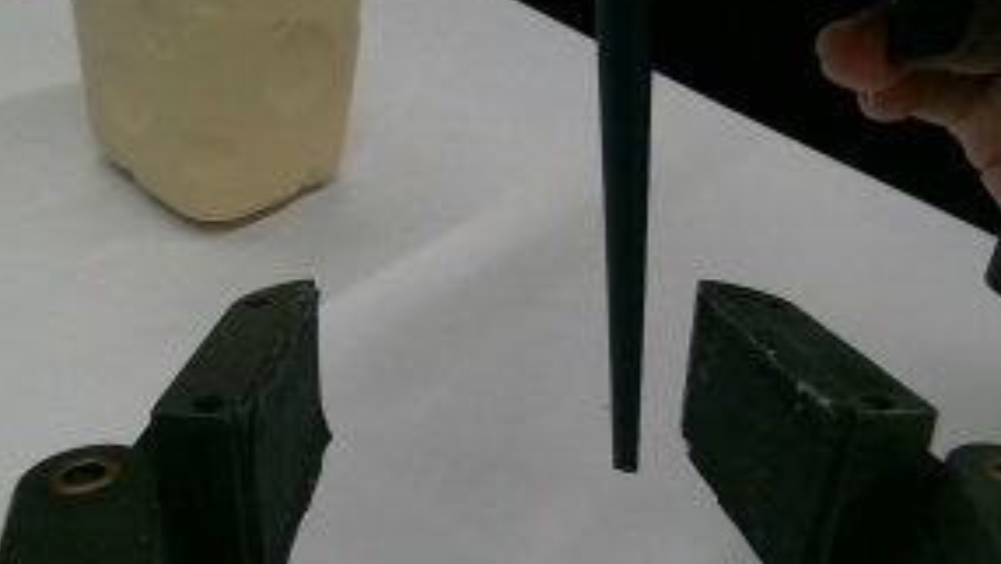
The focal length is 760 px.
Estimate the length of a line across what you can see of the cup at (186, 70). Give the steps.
Real size ≈ 9.8 cm
Edge pixels: (82, 70), (355, 70)
Size in the image = 355 - 82 = 273 px
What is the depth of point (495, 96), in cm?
41.8
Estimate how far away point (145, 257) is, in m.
0.273
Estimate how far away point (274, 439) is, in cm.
8.7
